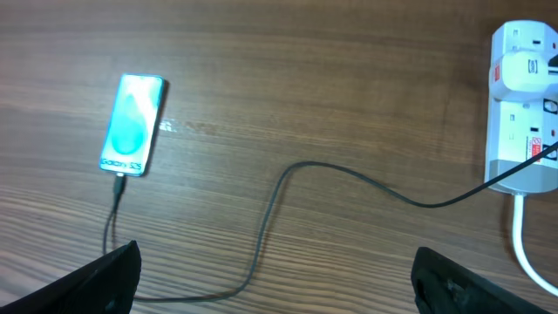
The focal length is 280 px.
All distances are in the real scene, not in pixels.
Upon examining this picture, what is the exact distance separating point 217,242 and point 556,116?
0.42 m

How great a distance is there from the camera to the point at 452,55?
365 mm

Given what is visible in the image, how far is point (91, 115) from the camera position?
0.42 meters

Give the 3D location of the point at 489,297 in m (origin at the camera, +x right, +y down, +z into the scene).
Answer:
(0.047, 0.031, 0.062)

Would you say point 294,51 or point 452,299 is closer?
point 452,299

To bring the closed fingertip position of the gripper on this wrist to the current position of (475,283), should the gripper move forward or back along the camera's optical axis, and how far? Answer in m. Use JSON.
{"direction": "back", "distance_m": 0.027}

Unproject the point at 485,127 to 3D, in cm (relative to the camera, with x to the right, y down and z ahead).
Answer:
(25.5, -3.4, 34.1)

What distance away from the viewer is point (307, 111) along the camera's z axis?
375 mm

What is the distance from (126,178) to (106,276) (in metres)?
0.35

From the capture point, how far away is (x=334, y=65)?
1.259 feet

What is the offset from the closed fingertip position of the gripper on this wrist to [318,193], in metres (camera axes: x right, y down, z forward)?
(0.053, 0.011, 0.257)

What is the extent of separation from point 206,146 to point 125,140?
11.6 centimetres

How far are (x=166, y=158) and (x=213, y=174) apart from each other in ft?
0.24

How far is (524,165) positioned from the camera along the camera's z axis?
30.3 cm

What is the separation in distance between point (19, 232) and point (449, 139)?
1.935 feet

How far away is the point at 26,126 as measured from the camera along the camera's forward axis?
0.43 m

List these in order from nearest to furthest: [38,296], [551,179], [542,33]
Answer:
[38,296] < [551,179] < [542,33]

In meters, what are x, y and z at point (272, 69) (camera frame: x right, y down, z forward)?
(-0.005, -0.121, 0.395)

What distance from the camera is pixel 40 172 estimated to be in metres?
0.41

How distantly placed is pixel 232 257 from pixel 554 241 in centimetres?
36.3

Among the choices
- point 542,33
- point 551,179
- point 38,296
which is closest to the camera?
point 38,296

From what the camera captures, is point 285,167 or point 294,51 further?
point 294,51

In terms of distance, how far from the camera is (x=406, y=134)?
352 mm

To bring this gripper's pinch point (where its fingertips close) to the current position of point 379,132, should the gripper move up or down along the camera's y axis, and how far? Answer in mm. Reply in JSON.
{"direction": "up", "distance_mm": 65}

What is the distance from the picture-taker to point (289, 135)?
1.219 ft

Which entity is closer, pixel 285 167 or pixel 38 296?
pixel 38 296

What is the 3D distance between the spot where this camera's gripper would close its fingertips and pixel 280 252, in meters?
0.26
